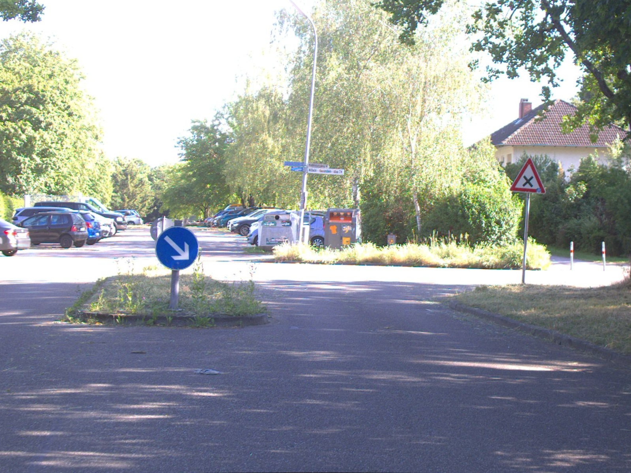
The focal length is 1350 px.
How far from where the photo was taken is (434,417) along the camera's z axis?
1041cm

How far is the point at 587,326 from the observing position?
1849 centimetres

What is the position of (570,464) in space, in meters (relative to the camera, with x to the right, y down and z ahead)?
(1.63, 1.45, 8.67)

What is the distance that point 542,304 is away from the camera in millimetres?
22818

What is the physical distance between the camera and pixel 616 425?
409 inches

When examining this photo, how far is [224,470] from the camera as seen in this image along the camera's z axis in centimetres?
812

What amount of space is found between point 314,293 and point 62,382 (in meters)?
14.7

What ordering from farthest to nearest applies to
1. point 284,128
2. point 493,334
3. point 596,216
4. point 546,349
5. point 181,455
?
1. point 284,128
2. point 596,216
3. point 493,334
4. point 546,349
5. point 181,455

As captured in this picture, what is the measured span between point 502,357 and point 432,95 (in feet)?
116

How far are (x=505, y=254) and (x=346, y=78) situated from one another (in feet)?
41.0

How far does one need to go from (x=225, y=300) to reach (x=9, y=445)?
11.8 meters

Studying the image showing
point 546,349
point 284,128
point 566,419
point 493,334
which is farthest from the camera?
point 284,128

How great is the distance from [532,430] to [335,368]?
3.57 m

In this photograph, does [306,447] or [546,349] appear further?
[546,349]

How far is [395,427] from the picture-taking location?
390 inches

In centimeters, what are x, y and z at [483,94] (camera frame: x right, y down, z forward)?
(644, -540, 5183)

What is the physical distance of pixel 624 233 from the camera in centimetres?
5491

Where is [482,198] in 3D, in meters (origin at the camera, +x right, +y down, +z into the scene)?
(6.24, -1.42, 50.50)

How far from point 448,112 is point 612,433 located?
42734 mm

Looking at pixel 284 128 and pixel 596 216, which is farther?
pixel 284 128

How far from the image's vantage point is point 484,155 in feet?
180

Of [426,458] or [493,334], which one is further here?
[493,334]

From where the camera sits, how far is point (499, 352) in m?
16.0
